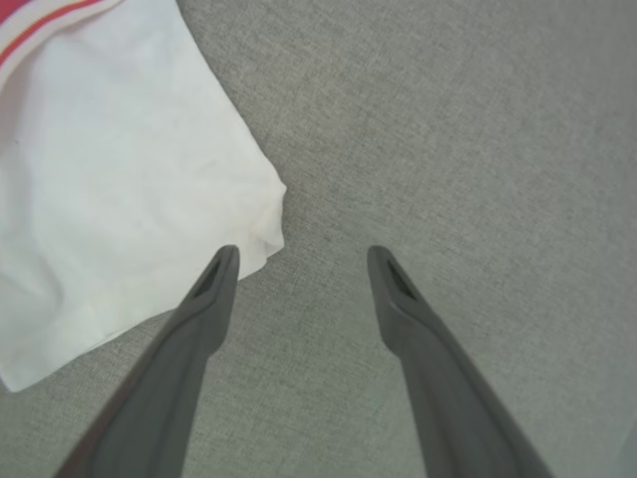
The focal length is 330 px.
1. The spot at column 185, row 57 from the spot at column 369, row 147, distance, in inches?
3
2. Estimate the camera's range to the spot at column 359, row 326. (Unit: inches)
6
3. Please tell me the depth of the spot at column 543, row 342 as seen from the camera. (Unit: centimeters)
19
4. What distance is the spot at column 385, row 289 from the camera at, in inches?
4
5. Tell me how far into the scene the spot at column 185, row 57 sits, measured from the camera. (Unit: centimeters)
13
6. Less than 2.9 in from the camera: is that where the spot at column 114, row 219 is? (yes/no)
No
